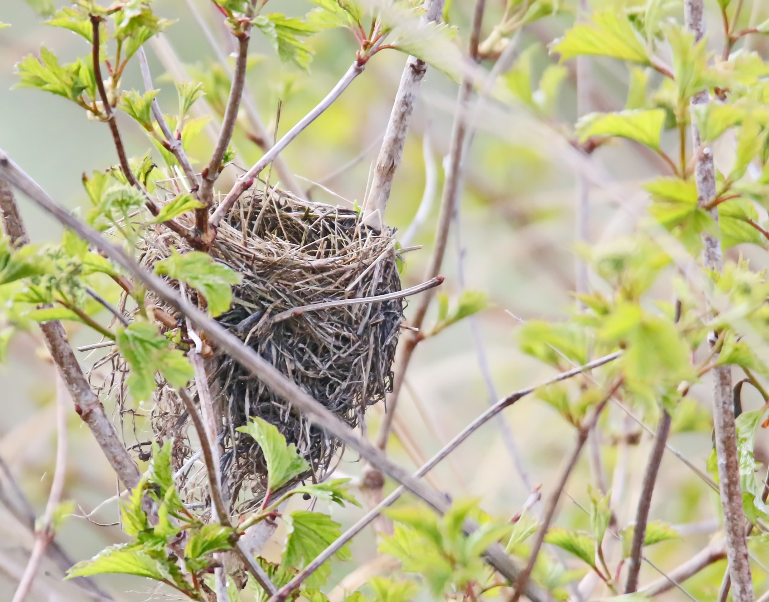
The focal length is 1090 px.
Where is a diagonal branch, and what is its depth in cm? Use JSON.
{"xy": [426, 470], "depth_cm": 43.5}
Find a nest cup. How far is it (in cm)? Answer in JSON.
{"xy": [290, 341], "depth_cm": 53.2}
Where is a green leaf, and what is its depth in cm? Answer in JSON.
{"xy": [125, 564], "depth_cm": 41.3}
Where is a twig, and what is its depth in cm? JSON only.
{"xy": [223, 135], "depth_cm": 40.6}
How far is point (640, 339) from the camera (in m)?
0.32
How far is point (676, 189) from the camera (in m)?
0.37
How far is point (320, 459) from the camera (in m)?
0.54
